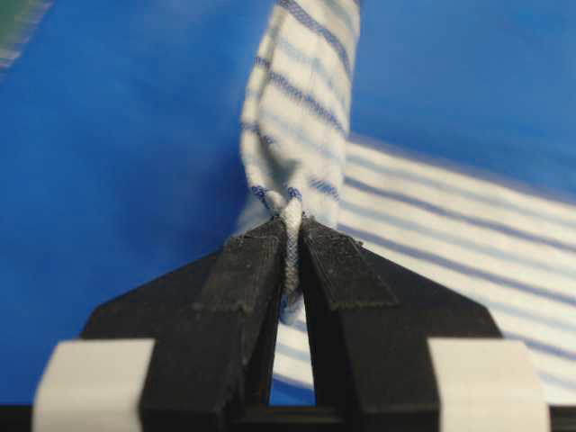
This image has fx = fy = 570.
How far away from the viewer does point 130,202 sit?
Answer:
0.314 metres
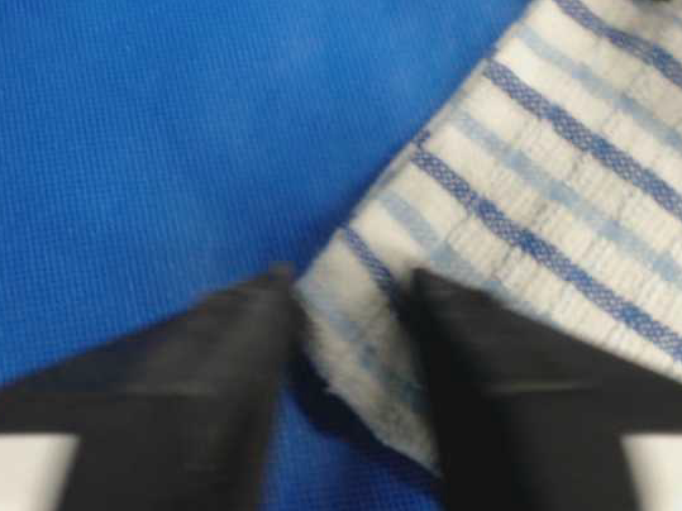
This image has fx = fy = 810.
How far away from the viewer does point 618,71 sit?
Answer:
0.185 metres
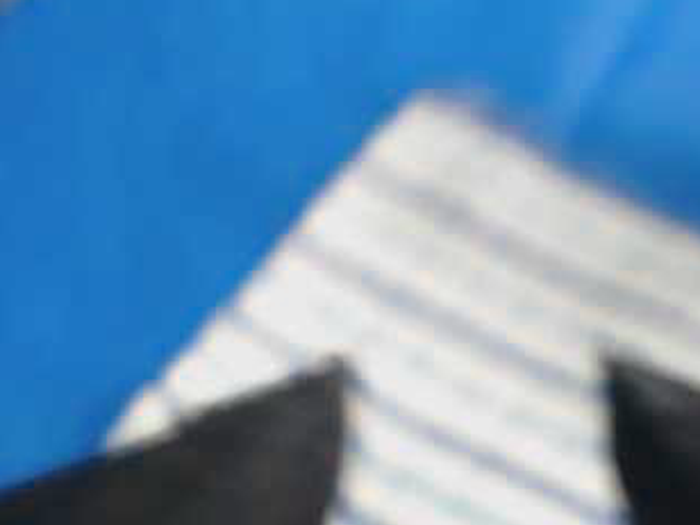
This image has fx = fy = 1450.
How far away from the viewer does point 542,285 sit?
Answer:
0.354 metres
